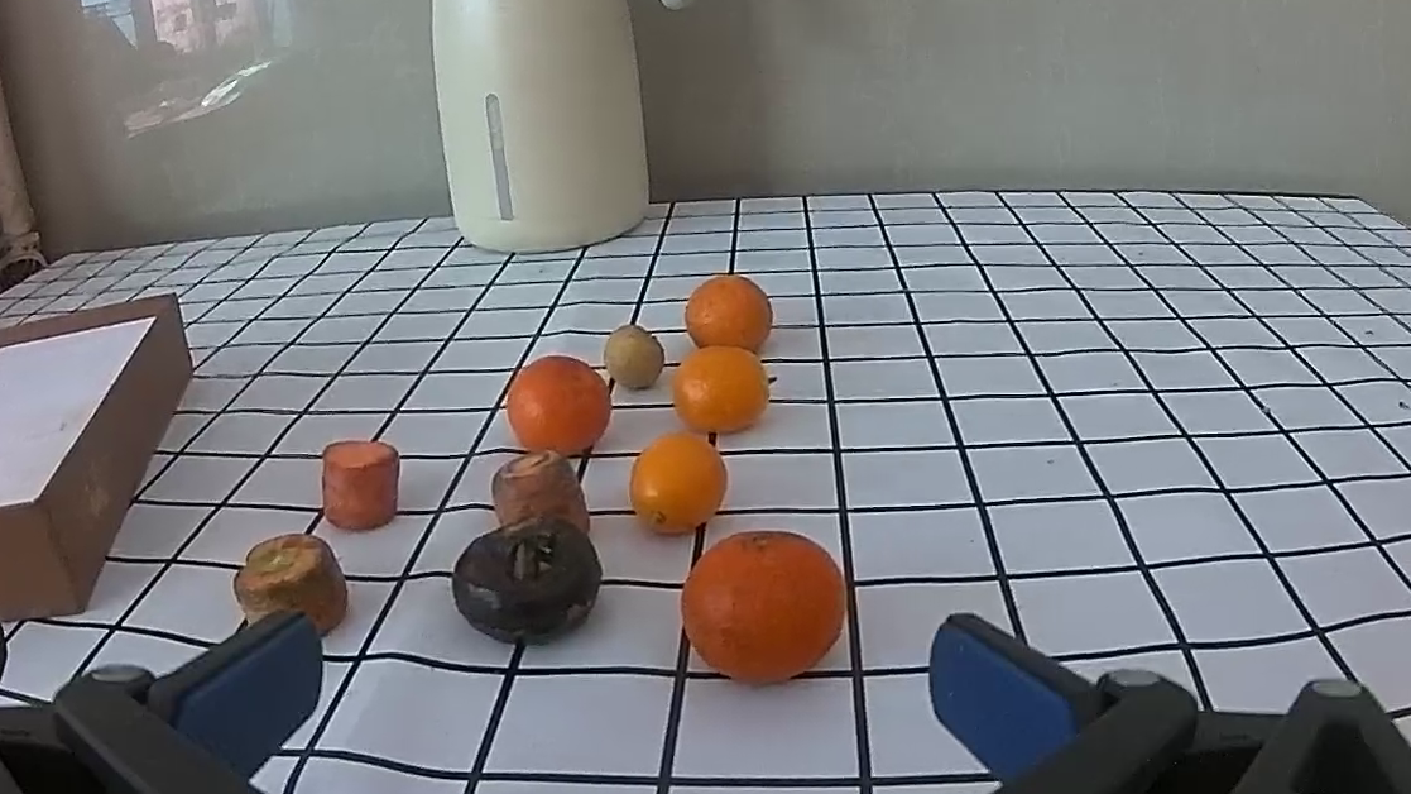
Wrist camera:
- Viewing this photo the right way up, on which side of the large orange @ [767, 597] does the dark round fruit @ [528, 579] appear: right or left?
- Left
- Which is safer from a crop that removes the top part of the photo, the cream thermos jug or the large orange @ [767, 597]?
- The large orange
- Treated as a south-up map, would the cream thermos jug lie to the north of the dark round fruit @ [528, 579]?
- No
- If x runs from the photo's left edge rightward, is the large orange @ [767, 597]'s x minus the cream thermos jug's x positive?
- Yes
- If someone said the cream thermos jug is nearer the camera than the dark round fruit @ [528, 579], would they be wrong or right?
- Wrong
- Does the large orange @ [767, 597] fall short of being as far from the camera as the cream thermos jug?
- Yes
